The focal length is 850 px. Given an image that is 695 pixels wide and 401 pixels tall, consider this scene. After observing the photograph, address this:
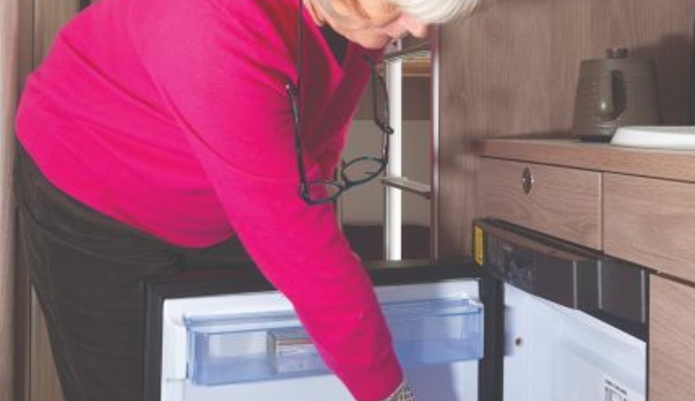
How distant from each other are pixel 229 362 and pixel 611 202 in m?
0.53

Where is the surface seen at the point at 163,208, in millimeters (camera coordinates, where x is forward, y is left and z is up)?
(1203, 254, -11)

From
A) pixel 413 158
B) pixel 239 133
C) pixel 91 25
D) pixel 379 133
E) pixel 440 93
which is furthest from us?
pixel 379 133

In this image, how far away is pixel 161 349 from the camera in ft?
3.66

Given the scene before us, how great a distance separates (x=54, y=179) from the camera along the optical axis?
1.25m

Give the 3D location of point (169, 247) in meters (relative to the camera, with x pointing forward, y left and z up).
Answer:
(1.29, 0.26, -0.07)

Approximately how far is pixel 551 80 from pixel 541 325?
16.7 inches

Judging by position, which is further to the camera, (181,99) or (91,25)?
(91,25)

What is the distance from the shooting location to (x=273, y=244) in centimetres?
94

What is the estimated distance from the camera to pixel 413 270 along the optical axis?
48.1 inches

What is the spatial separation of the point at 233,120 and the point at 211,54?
70mm

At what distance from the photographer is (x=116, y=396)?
1.35 m

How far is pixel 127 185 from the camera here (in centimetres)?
119

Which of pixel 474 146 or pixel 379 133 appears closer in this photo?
pixel 474 146

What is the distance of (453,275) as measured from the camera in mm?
1240

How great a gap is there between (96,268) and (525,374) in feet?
2.19

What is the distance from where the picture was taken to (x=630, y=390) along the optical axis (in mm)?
1058

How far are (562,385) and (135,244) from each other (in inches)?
26.2

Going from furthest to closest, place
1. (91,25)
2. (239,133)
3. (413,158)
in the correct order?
1. (413,158)
2. (91,25)
3. (239,133)

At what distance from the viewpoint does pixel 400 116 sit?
1.92 metres

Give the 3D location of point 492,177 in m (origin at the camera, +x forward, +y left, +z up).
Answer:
(1.38, -0.24, 0.04)

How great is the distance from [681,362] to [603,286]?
0.50 ft

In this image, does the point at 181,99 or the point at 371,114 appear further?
the point at 371,114
